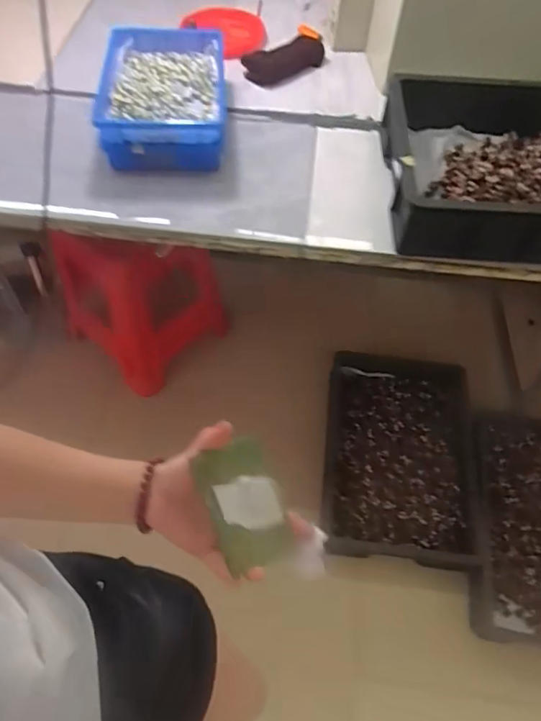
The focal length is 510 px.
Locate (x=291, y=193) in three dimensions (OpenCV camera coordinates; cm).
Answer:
(3.9, -31.4, 97.1)

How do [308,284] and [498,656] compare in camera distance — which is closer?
[498,656]

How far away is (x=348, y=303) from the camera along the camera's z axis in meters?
1.733

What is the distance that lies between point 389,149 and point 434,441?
0.806 metres

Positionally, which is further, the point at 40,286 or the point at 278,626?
the point at 40,286

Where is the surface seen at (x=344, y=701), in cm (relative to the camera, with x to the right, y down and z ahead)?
(18.5, 85.6, 129.0)

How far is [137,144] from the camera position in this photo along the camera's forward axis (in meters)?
0.943

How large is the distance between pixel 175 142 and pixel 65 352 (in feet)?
3.335

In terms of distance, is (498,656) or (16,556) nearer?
(16,556)

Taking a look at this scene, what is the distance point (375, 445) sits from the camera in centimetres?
147.2

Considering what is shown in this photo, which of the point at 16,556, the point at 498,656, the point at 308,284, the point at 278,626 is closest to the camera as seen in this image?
the point at 16,556

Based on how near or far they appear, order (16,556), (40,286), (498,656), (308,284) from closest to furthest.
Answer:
1. (16,556)
2. (498,656)
3. (40,286)
4. (308,284)

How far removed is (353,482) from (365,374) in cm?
36.8

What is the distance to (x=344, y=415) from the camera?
155.9 cm

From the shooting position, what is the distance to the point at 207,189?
3.202ft

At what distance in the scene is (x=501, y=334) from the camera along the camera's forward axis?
1.959 metres

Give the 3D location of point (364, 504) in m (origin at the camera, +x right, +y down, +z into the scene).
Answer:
(0.255, 0.392, 1.399)

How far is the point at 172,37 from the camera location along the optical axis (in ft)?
3.434

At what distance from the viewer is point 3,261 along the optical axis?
1.499m

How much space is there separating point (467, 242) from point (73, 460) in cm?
74.1

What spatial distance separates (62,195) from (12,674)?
0.946 meters

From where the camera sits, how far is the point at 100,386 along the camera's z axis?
5.590 feet

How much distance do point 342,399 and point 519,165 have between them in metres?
0.827
